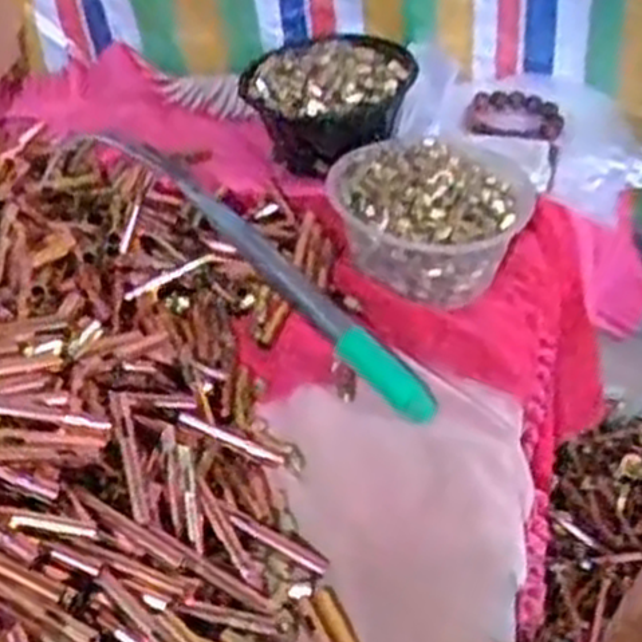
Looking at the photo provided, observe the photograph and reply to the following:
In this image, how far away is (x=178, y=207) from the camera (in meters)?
0.907

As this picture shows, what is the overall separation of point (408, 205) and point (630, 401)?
66.6 cm

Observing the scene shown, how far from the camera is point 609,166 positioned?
40.95 inches

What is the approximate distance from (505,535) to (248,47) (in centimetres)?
68.5

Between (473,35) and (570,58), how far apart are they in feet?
0.334

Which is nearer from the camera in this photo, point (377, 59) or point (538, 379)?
point (538, 379)

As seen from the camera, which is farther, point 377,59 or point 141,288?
point 377,59

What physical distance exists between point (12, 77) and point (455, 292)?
2.070 ft

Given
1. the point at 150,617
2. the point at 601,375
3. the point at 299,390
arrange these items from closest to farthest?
1. the point at 150,617
2. the point at 299,390
3. the point at 601,375

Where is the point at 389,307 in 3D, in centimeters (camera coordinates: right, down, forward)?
(5.5, -0.9, 84.4)

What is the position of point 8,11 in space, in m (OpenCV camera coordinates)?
(-0.335, -0.327, 1.179)

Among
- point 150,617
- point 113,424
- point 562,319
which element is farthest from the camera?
point 562,319

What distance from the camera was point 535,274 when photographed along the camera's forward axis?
935 millimetres

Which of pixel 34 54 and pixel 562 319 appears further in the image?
pixel 34 54

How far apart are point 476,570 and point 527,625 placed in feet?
0.198

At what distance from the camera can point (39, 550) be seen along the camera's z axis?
0.538m

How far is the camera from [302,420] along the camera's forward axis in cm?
74.8

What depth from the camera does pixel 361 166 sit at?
0.904 m

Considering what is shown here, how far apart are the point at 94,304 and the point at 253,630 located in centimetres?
32.8

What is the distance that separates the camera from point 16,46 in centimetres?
120.2

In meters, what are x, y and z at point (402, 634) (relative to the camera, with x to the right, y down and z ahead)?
(0.047, 0.180, 0.583)

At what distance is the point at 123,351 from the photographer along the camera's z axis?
721mm

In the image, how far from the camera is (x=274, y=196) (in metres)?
0.971
